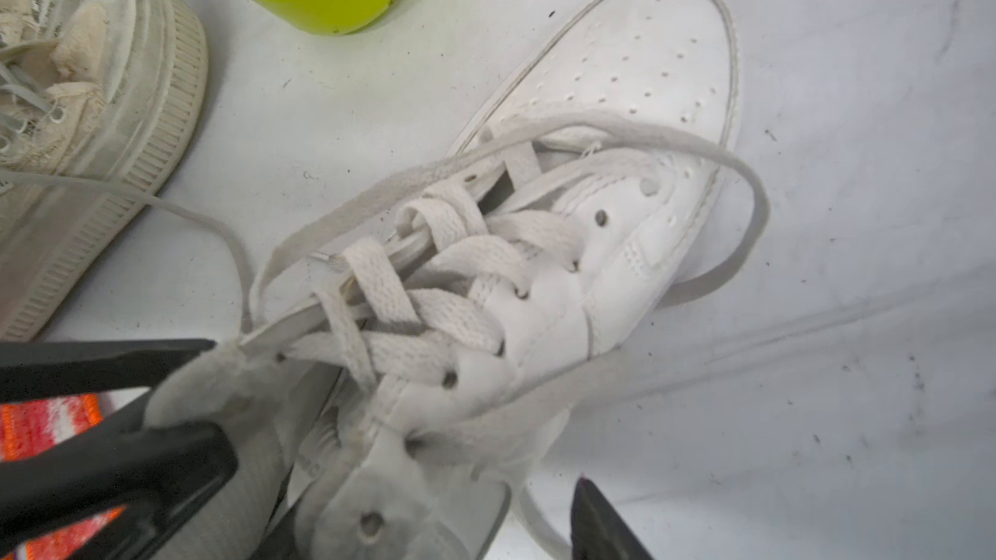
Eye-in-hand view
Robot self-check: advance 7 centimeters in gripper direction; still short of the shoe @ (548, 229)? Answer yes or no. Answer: no
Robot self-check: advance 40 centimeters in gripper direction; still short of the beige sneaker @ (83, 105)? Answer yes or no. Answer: no
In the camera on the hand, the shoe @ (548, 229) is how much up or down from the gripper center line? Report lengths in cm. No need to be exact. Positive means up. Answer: 5
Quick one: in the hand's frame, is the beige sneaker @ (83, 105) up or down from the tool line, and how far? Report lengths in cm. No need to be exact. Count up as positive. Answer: 6
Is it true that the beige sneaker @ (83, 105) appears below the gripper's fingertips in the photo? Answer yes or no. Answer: no
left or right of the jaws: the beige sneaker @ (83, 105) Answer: left
